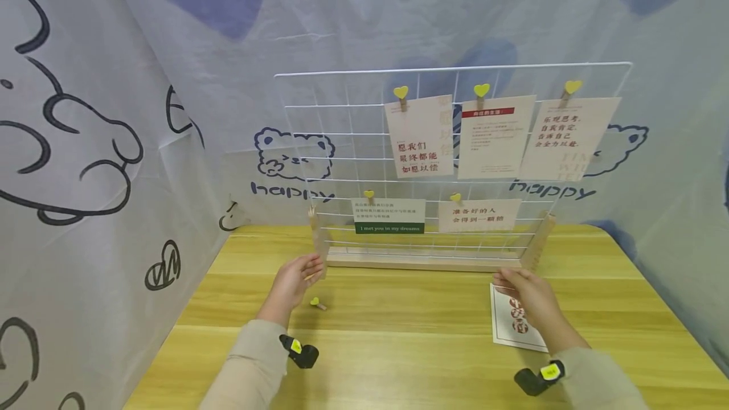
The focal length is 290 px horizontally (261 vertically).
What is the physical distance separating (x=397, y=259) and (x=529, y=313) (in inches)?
12.13

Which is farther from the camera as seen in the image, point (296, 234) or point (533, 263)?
point (296, 234)

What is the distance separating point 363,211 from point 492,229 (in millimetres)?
261

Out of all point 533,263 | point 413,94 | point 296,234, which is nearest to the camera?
point 413,94

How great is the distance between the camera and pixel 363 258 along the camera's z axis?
68.3 centimetres

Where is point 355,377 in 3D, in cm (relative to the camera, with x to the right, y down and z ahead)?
(-1.9, 34.0, 50.9)

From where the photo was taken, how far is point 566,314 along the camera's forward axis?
0.57 m

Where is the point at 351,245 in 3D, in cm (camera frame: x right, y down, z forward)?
(-3.7, 10.8, 69.6)

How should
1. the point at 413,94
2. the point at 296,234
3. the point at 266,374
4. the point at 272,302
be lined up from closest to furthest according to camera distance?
1. the point at 266,374
2. the point at 272,302
3. the point at 413,94
4. the point at 296,234

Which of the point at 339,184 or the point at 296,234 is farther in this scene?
the point at 296,234

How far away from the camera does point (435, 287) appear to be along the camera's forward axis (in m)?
0.63

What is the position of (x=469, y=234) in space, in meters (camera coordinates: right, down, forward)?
(0.217, 0.069, 0.602)

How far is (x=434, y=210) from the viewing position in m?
0.55

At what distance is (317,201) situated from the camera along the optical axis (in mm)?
742

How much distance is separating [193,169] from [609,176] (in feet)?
3.03

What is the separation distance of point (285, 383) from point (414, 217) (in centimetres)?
40.5

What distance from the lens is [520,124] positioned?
40.7cm

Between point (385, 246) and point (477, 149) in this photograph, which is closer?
point (477, 149)

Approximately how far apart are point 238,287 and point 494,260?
59.4 cm

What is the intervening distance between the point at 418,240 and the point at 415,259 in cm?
6.6

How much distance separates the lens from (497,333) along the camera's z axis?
55.0 centimetres

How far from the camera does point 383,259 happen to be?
67.9 cm

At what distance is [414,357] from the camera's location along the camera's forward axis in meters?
0.53
